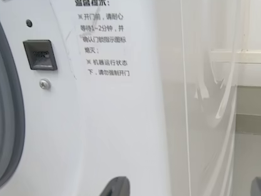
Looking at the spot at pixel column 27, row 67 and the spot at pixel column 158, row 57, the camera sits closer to the spot at pixel column 158, row 57.
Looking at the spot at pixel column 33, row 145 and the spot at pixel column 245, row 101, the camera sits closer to the spot at pixel column 33, row 145.
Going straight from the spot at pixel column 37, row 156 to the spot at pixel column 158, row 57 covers 16.8 centimeters.
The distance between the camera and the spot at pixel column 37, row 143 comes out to 29.3 centimeters.
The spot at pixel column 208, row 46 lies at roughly 32.1 centimeters from the camera.
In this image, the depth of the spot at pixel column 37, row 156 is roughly 30.1 centimeters.
